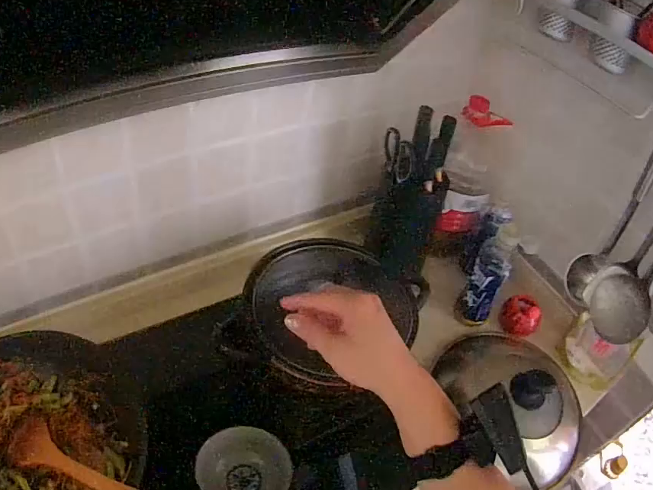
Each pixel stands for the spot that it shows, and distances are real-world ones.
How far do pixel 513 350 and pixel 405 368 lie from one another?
0.501m

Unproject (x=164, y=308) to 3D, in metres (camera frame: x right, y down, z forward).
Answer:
(-0.245, 0.096, 0.680)

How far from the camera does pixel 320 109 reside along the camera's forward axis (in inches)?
28.53

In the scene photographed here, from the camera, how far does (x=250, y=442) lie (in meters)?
0.543

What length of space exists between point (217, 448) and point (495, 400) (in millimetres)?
364

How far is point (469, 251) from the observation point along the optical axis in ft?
2.701

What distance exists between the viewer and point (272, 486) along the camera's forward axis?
0.534m

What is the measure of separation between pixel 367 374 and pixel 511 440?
0.417ft

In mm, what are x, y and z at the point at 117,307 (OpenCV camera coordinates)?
(-324, 96, 675)

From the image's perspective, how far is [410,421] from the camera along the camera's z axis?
34.6cm

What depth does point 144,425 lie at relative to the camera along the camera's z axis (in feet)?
1.752

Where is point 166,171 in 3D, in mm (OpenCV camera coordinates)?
(-229, -110, 648)

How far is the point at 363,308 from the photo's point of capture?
37.1 cm

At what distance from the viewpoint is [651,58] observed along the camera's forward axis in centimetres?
51.0

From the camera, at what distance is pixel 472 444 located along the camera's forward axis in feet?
1.066

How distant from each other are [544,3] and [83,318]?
873 millimetres
